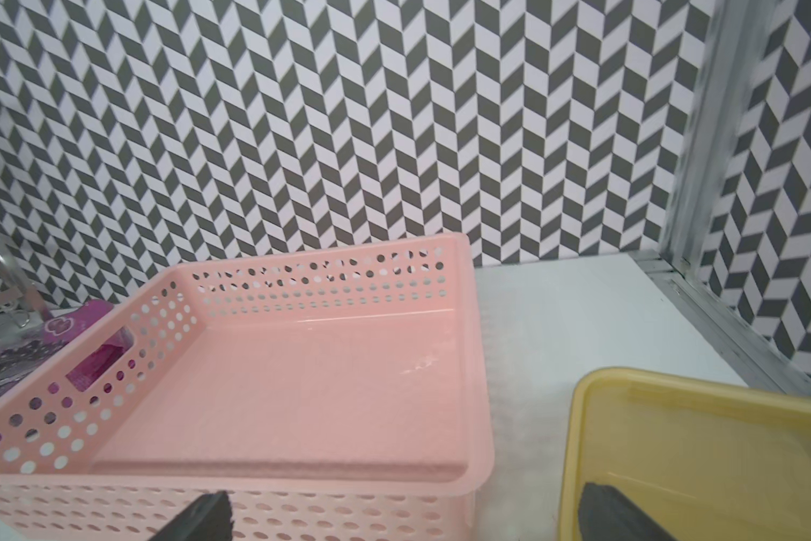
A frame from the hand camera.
L/R offset to the basket seen at <294, 388> from the tips, in millimetres? 69 mm left
How far in front of the end effector tip, along its axis, is the basket seen at <294, 388>, in millimetres? 190 mm
